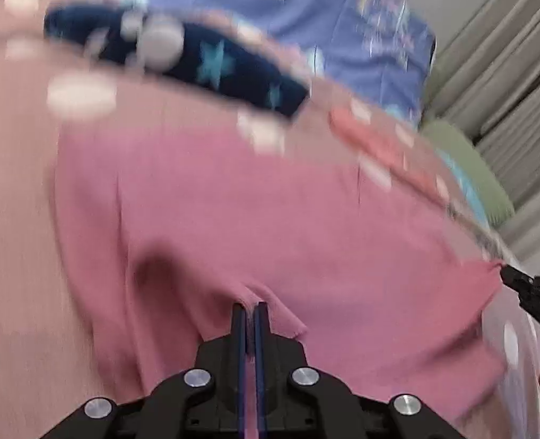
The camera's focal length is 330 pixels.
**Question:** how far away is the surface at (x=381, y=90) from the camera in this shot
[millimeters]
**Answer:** 1132 mm.

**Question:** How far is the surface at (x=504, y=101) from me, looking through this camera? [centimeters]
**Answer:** 117.8 cm.

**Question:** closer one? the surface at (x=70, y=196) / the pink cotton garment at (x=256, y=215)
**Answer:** The surface at (x=70, y=196).

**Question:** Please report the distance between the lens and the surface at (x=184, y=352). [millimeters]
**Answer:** 143 mm.

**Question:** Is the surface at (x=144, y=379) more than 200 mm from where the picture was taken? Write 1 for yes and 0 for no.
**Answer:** 0

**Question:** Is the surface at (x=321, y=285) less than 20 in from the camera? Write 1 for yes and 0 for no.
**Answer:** 1

